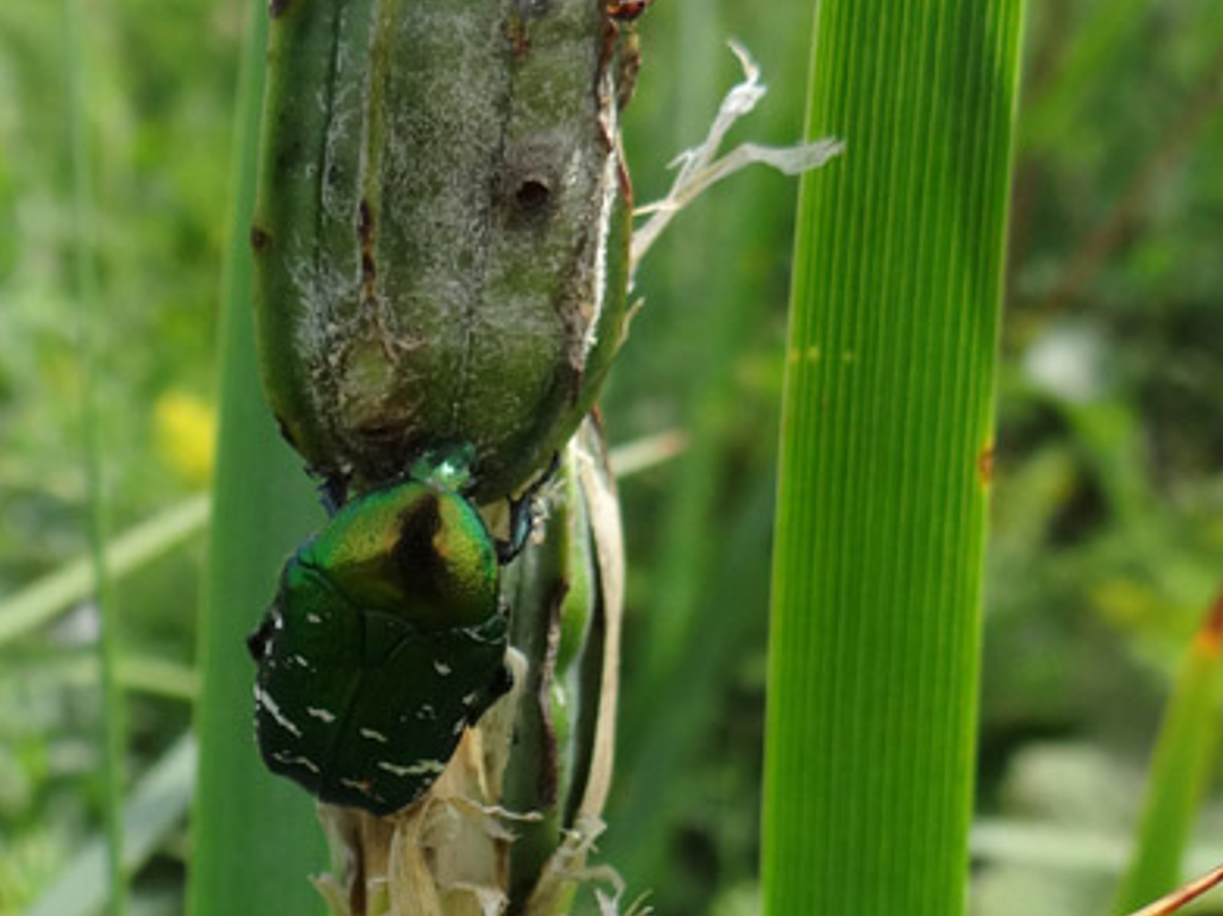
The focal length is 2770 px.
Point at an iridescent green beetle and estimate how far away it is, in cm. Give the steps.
Position in the image: (383, 642)
Opposite edges: (323, 801), (455, 451)
Apparent size = √((455 - 323)² + (801 - 451)²) = 374 px
Real size ≈ 1.7 cm
Distance from the camera = focal length · real size / apparent size = 2770 · 1.7 / 374 = 12.6 cm
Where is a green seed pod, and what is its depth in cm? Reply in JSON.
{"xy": [451, 73], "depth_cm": 12.4}
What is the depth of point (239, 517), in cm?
17.9
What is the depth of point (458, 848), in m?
0.14
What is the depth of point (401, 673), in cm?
12.9
